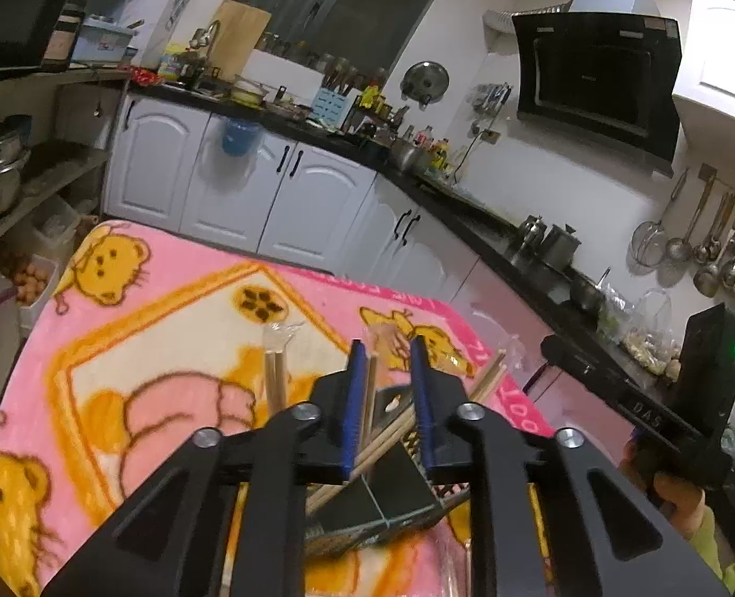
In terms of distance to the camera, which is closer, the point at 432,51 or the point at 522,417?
the point at 522,417

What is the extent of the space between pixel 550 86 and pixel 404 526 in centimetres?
163.4

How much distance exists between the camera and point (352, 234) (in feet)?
5.192

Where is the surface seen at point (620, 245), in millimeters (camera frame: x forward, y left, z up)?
(917, -930, 176)

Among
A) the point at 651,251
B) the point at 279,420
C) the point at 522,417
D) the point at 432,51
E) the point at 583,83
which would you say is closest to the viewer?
the point at 279,420

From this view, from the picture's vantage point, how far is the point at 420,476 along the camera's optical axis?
22.0 cm

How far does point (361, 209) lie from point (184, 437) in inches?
55.32

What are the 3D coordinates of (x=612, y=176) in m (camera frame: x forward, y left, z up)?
(0.954, -0.974, 0.468)

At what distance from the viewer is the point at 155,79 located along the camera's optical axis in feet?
2.941

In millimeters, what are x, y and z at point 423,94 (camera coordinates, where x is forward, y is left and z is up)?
(1740, -346, 1283)

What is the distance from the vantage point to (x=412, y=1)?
1.411 meters

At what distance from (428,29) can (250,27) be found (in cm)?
110.2

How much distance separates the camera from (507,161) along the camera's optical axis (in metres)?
1.466

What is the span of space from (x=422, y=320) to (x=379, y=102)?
5.080ft

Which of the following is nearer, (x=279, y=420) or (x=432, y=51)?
(x=279, y=420)

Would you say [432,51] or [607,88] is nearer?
[607,88]

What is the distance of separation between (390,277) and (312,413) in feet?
3.801

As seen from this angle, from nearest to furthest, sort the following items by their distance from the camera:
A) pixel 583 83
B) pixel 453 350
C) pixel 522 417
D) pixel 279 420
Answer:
1. pixel 279 420
2. pixel 522 417
3. pixel 453 350
4. pixel 583 83

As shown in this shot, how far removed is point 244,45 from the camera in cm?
127.8

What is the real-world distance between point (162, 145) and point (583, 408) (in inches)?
65.20

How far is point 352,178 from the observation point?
1.435 meters

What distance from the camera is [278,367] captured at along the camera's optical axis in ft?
0.495

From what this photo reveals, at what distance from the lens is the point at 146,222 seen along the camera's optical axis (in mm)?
1243
